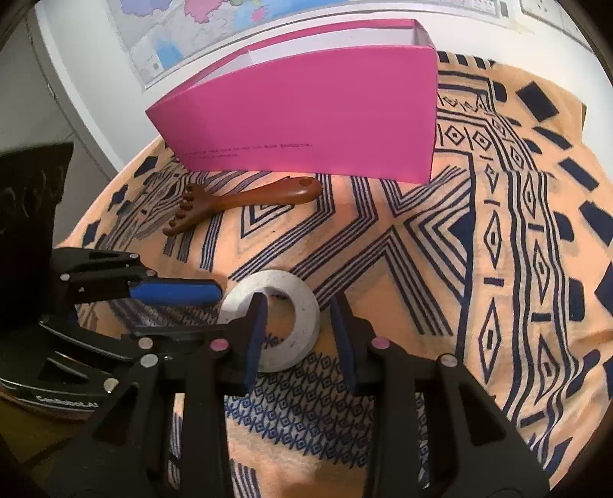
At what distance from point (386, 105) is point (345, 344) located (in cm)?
13.6

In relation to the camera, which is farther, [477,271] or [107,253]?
[107,253]

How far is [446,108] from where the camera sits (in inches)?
8.69

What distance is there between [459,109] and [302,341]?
0.32 m

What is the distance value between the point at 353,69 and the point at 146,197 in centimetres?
30.6

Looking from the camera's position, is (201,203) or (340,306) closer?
(340,306)

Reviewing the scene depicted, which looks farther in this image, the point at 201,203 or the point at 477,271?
the point at 201,203

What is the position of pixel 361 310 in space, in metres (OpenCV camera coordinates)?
(0.034, 0.038, 0.121)

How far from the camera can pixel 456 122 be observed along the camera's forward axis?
0.20 meters

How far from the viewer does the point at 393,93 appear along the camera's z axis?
0.11 meters

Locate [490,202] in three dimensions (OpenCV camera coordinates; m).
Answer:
(0.143, -0.028, 0.129)

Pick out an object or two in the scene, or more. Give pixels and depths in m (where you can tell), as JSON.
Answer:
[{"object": "pink box", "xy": [307, 111], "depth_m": 0.151}, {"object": "grey metal ring", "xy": [272, 322]}, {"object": "orange patterned cloth", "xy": [441, 268], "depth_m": 0.119}]

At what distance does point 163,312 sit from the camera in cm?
15.6

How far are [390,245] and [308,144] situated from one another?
102 millimetres

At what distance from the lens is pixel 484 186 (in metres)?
0.14

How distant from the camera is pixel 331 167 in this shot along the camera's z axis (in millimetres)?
190

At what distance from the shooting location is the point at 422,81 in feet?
0.32

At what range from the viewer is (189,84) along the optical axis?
0.25m
